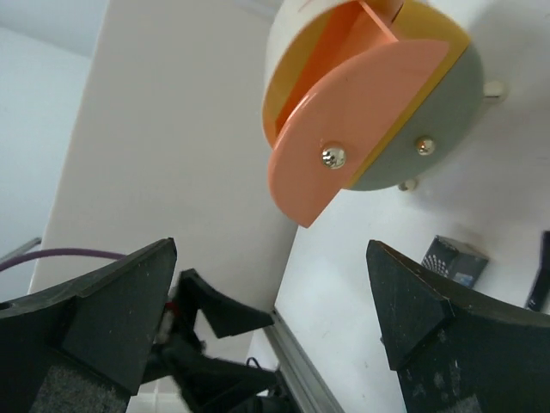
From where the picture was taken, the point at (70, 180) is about 73 centimetres away.
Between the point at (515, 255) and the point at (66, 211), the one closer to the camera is the point at (515, 255).
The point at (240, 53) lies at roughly 81 centimetres from the camera.
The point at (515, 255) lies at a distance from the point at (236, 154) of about 64 centimetres.
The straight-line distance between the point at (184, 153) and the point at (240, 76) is 23 centimetres.
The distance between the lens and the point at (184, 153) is 80 centimetres.
